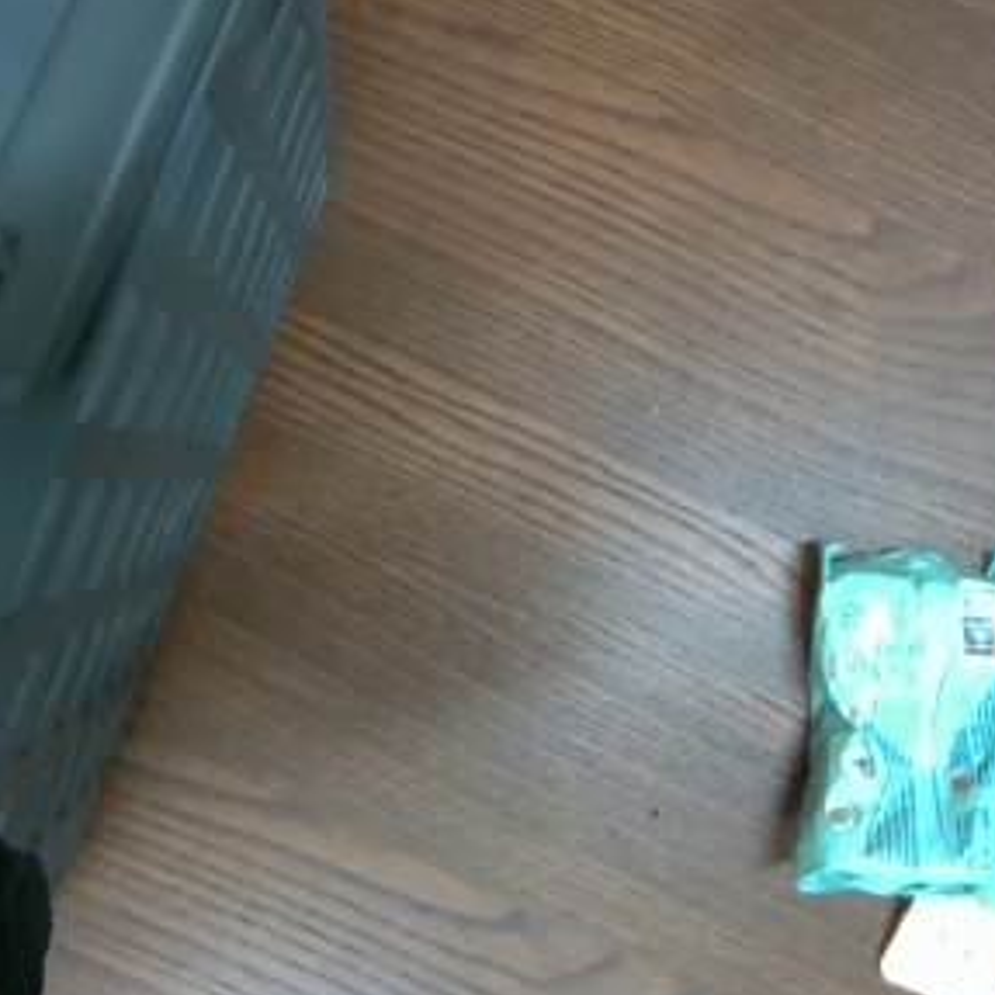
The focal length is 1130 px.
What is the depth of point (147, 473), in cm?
27.3
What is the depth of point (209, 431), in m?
0.328
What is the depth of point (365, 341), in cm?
40.7
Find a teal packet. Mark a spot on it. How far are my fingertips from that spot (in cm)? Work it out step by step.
Where the fingertips would meet: pixel (540, 894), depth ≈ 9.5 cm
Teal packet: pixel (920, 618), depth ≈ 38.9 cm
Forward = object depth − fingertip depth = 38.9 − 9.5 = 29.4 cm
Right of the fingertips ≈ 12.8 cm
Down from the fingertips ≈ 0.9 cm
Straight-line distance = √(forward² + right² + down²) = √(29.4² + 12.8² + 0.9²) = 32.1 cm
